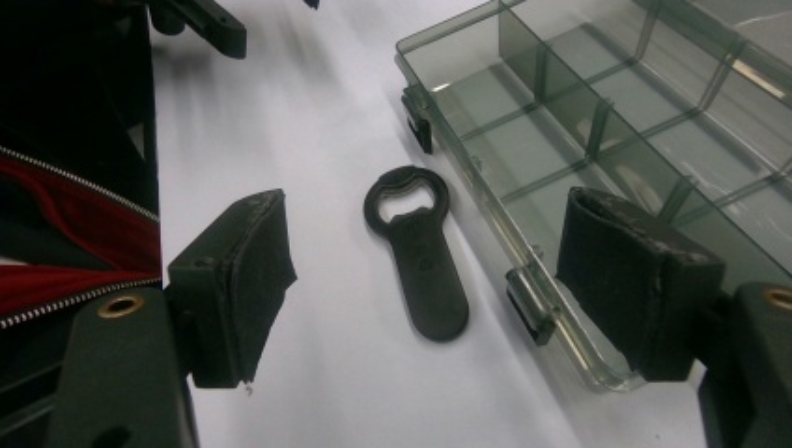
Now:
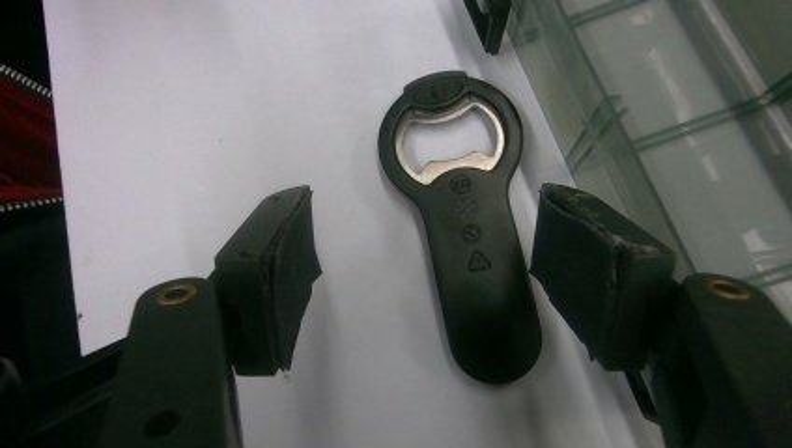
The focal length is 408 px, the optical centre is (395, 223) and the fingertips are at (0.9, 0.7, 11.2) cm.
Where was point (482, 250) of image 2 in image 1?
[427, 258]
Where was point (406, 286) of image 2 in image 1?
[383, 291]
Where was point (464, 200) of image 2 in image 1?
[415, 233]
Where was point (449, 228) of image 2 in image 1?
[407, 248]
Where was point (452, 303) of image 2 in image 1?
[411, 291]
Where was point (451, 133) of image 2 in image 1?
[408, 200]
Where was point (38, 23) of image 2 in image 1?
[152, 165]
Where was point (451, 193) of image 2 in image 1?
[407, 230]
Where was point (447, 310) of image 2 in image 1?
[408, 297]
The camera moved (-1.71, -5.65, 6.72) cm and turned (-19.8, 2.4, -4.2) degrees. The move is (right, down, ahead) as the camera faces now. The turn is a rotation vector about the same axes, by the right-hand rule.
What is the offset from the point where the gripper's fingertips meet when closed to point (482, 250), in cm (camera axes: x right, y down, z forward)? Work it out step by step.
Match in image 1: (427, 258)
Lens distortion: small
Without the rotation = (427, 258) rotated by (19.8, -2.4, 4.2) degrees = (413, 116)
Disparity in y = 116 − 250 = -134 px
Pixels from centre = 116 − 223 = -107 px
Depth = (focal length × move down − pixels from centre × move ahead) ÷ disparity = (408 × (-5.65) − (-107) × 6.72) ÷ (-134) = (-2305.2 − (-719.04)) ÷ (-134) = -1586.16 ÷ (-134) = 11.8 cm
Right of the camera = (x − centre x) × depth ÷ focal length = (482 − 395) × 11.8 ÷ 408 = 2.5 cm
Down from the camera = (y − centre y) × depth ÷ focal length = (250 − 223) × 11.8 ÷ 408 = 0.8 cm
From the fingertips = (right, down, depth) − fingertips = (2.5, 0.8, 11.8) − (0.9, 0.7, 11.2) = (1.6, 0.1, 0.6) cm
If I closed now, would that point be between the fingertips? maybe
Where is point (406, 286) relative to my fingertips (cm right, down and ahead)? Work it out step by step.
Match in image 1: (383, 291)
Lens distortion: small
Without the rotation = (383, 291) rotated by (19.8, -2.4, 4.2) degrees = (366, 147)
Disparity in y = 147 − 286 = -139 px
Pixels from centre = 147 − 223 = -76 px
Depth = (focal length × move down − pixels from centre × move ahead) ÷ disparity = (408 × (-5.65) − (-76) × 6.72) ÷ (-139) = (-2305.2 − (-510.72)) ÷ (-139) = -1794.48 ÷ (-139) = 12.9 cm
Right of the camera = (x − centre x) × depth ÷ focal length = (406 − 395) × 12.9 ÷ 408 = 0.3 cm
Down from the camera = (y − centre y) × depth ÷ focal length = (286 − 223) × 12.9 ÷ 408 = 2.0 cm
From the fingertips = (right, down, depth) − fingertips = (0.3, 2.0, 12.9) − (0.9, 0.7, 11.2) = (-0.6, 1.3, 1.7) cm
If I closed now, would that point be between the fingertips? maybe
